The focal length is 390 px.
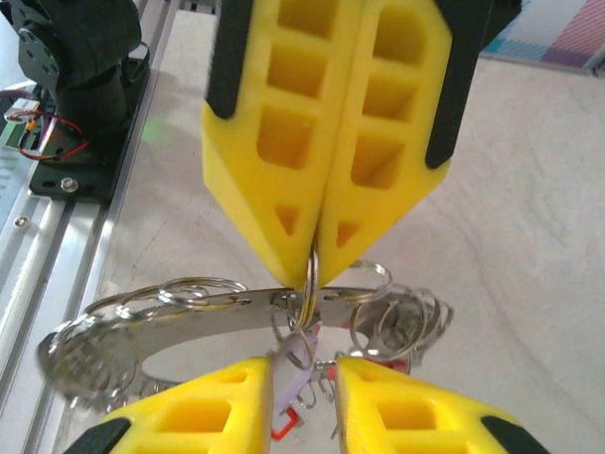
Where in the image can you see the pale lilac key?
(295, 380)

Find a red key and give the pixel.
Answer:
(288, 426)

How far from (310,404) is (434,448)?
263mm

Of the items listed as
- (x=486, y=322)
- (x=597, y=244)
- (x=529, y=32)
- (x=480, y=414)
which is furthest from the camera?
(x=529, y=32)

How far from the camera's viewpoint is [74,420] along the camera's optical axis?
265 millimetres

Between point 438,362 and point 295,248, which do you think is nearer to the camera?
point 295,248

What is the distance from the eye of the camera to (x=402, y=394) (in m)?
0.071

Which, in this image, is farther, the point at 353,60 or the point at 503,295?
the point at 503,295

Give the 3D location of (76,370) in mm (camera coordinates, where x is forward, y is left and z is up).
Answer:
(113, 66, -42)

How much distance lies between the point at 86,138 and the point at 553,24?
72.8 centimetres

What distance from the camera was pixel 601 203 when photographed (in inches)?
18.81

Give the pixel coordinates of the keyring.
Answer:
[184,319]

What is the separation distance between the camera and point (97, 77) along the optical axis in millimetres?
330

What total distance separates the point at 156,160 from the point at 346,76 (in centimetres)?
35.4

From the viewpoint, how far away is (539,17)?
2.094 feet

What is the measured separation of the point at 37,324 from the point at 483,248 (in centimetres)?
41.1

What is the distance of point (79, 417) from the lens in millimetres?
267

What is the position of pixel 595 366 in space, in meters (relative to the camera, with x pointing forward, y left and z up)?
(0.361, -0.272, -0.129)

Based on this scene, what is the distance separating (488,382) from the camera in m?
0.333

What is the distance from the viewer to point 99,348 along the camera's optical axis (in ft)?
0.370
